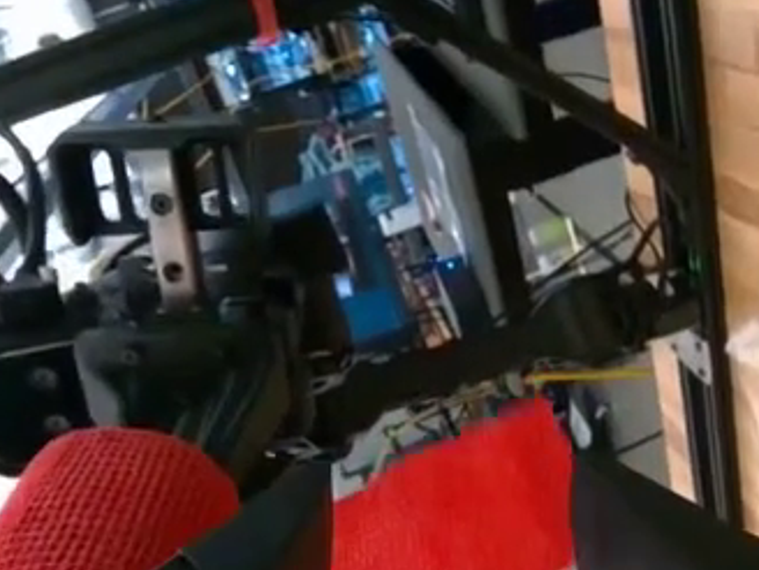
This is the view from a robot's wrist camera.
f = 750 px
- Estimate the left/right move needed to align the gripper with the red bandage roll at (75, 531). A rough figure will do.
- 7 centimeters left.
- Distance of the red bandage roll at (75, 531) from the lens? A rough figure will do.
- 13 centimeters.
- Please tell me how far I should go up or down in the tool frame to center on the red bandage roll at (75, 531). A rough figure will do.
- 2 centimeters down.
